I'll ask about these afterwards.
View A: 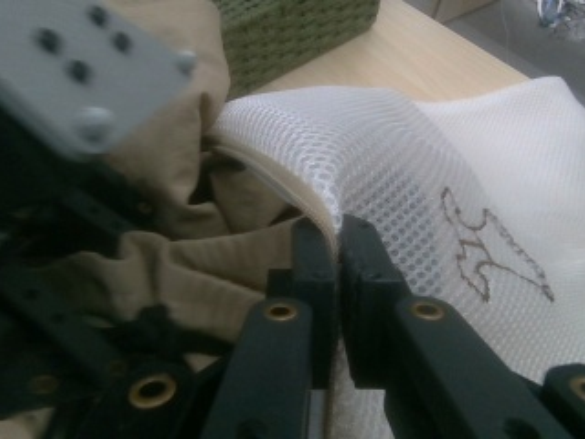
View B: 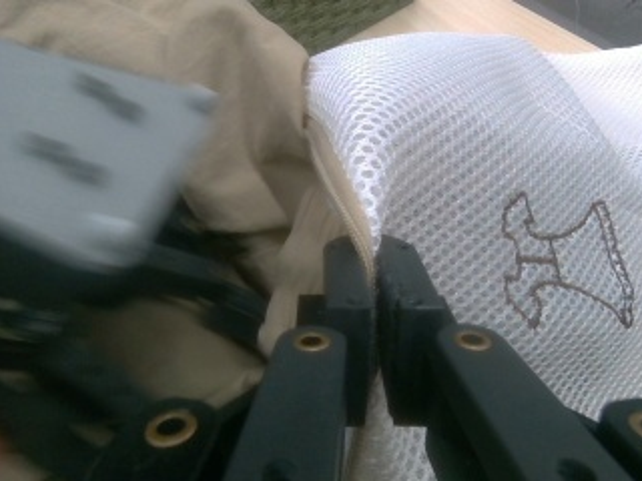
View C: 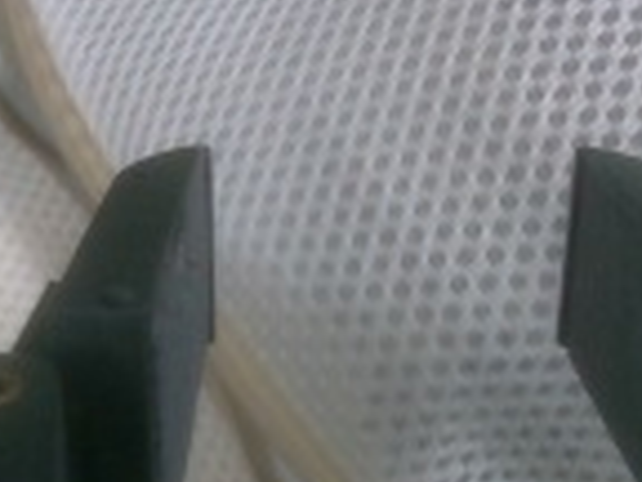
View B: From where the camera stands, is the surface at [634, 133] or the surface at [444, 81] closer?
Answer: The surface at [444, 81].
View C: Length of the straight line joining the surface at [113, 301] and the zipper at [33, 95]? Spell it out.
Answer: Thirteen centimetres.
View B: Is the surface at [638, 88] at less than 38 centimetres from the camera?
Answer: Yes.
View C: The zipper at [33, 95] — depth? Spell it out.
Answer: Twenty centimetres.
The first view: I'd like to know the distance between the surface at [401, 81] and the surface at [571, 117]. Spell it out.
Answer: Fifteen centimetres.
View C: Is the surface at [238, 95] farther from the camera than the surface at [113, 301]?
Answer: Yes.
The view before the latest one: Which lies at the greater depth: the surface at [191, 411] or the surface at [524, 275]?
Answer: The surface at [524, 275].
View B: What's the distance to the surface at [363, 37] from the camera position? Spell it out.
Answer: Forty centimetres.
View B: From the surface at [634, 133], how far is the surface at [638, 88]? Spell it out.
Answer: Four centimetres.
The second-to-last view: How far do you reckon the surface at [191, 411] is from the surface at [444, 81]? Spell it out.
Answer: Sixteen centimetres.
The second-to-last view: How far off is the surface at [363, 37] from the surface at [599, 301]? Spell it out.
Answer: Thirty-one centimetres.
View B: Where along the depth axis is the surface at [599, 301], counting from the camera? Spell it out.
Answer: Twenty centimetres.
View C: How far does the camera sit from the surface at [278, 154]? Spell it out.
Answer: Eighteen centimetres.
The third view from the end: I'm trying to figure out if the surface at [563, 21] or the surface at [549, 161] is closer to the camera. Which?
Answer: The surface at [549, 161].
